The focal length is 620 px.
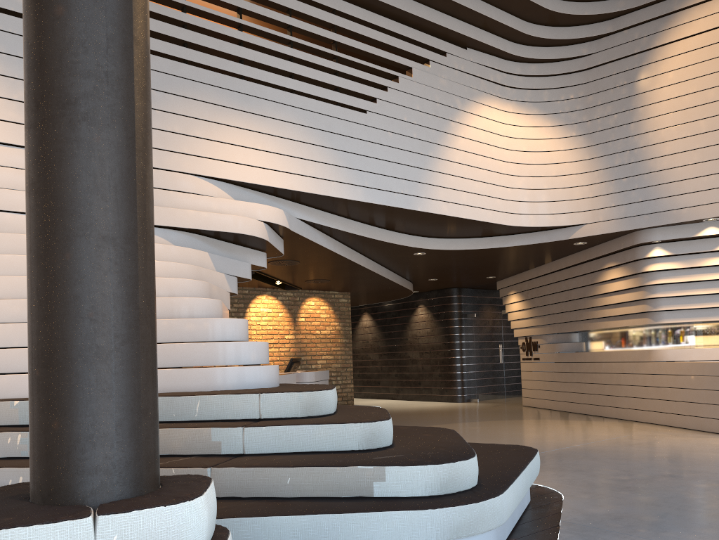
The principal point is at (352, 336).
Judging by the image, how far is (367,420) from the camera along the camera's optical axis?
3.67m

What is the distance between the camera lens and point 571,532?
3751 millimetres

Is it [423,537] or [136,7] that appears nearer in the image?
[136,7]

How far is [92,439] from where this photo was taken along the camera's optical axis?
178 centimetres

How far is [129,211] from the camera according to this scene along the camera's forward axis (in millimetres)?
1874

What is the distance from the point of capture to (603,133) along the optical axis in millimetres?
8546

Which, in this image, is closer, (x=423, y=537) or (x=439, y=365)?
(x=423, y=537)

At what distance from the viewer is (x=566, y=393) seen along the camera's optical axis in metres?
11.3

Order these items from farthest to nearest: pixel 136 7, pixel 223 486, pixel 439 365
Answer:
pixel 439 365, pixel 223 486, pixel 136 7

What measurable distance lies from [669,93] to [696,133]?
666 millimetres

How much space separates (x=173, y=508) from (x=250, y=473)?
1.57 meters

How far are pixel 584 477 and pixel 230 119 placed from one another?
4.69 m

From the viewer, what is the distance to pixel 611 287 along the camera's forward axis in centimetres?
946

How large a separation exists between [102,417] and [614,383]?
9501mm

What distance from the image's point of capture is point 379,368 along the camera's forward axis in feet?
54.6

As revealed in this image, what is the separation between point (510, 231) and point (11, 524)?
27.6 feet

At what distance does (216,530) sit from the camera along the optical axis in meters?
2.10

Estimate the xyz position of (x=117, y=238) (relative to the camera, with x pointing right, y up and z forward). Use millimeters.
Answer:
(-697, 292, 1840)

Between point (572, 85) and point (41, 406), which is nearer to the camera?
point (41, 406)

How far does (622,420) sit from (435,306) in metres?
6.05

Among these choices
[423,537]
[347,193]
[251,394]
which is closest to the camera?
[423,537]

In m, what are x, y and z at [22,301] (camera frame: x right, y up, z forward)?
(-2.38, 0.25, 4.47)

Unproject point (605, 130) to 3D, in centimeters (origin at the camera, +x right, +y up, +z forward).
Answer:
(349, 284, 853)
